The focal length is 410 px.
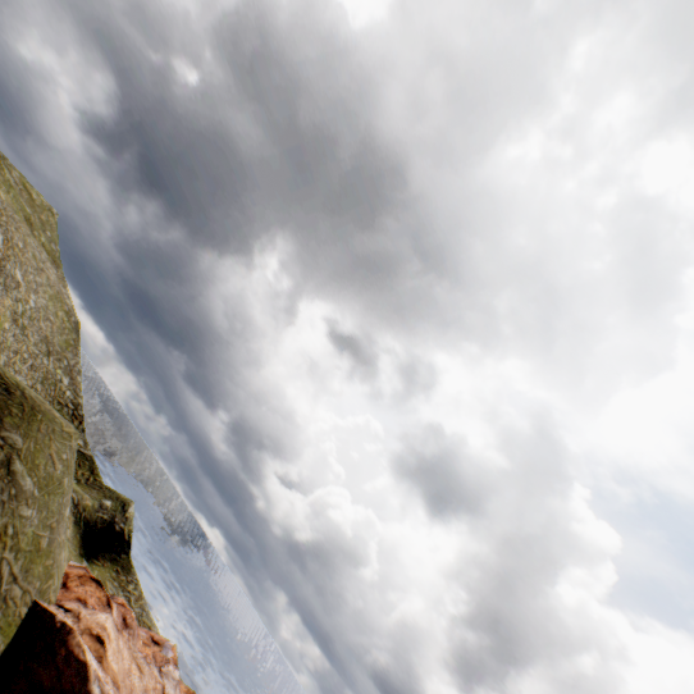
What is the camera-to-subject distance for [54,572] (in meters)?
23.2

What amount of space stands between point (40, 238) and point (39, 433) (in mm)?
52829

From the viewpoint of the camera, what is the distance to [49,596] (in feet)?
74.5

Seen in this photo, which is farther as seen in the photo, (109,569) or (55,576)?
(109,569)

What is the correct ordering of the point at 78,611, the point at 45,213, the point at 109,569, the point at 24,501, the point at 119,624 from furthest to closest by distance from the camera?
the point at 45,213 > the point at 109,569 > the point at 119,624 > the point at 78,611 > the point at 24,501

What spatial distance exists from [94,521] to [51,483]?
18.7 metres

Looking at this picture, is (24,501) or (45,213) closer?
(24,501)

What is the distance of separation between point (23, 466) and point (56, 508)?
12.1ft

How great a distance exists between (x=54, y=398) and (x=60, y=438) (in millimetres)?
27214

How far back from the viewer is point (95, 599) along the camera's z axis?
25.9 metres

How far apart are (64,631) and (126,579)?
19.4 m

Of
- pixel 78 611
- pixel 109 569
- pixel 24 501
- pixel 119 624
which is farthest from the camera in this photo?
pixel 109 569

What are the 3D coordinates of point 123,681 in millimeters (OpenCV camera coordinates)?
(-13481, 20181, 24698)

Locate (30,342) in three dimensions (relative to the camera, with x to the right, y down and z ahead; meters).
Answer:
(-34.24, -0.42, 44.68)

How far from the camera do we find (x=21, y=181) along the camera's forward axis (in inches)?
2648

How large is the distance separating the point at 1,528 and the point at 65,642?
22.2 ft

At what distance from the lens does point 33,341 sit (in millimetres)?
45467

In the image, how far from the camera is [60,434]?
25100mm

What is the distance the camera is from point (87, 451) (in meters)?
46.9

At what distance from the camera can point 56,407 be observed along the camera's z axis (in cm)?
4711

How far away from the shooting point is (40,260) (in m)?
54.4

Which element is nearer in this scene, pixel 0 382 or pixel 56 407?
pixel 0 382

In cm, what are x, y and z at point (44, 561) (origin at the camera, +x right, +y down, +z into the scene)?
(-1639, 1162, 2229)
